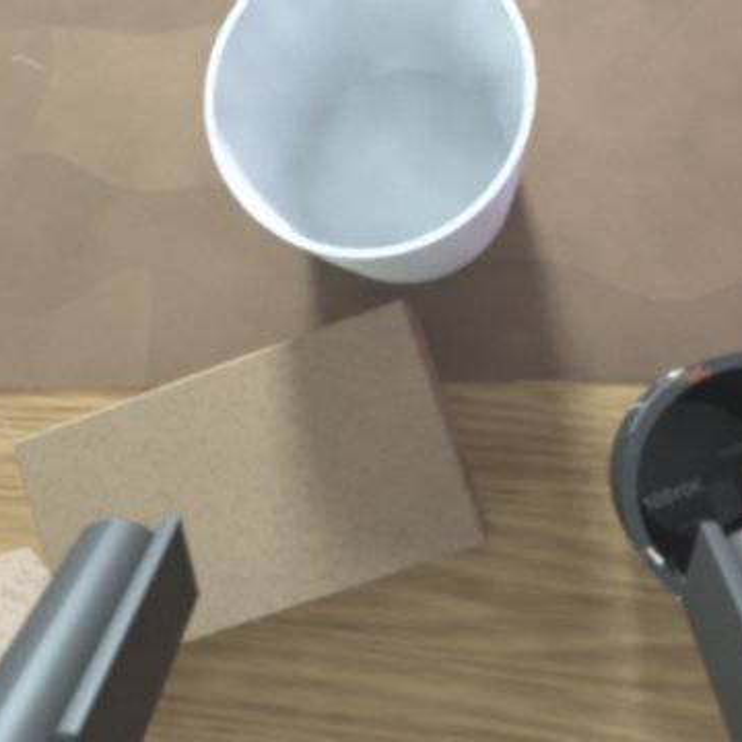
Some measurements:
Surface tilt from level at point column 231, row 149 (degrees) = 87
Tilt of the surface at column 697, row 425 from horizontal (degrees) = 0
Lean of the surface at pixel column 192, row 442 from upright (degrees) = 90
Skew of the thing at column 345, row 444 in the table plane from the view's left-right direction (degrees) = 19
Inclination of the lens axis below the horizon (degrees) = 77
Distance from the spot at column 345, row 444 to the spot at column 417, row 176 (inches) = 3
